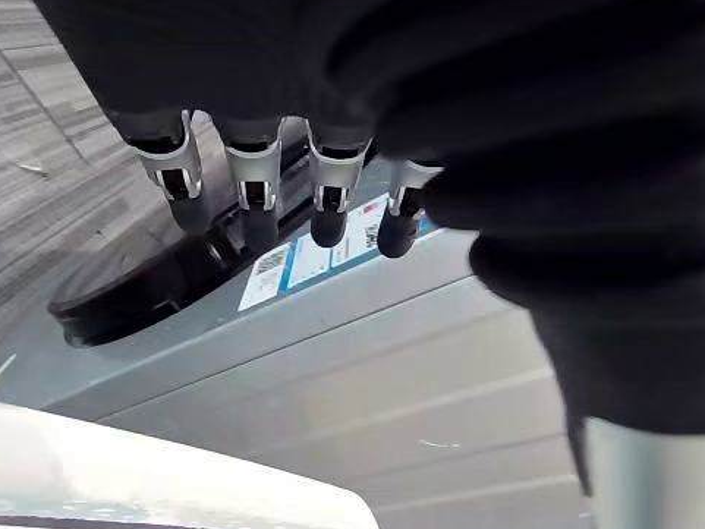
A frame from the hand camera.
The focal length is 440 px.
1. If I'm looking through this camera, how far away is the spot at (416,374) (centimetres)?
Roughly 27.7 centimetres.
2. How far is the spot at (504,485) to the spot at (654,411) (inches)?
Estimated: 12.6 inches.
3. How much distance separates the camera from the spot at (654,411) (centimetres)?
Roughly 6.3 centimetres from the viewpoint.
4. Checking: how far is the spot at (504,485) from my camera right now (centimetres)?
That's 33.5 centimetres.
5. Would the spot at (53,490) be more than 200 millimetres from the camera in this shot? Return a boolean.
False
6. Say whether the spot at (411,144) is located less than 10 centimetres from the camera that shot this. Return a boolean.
True
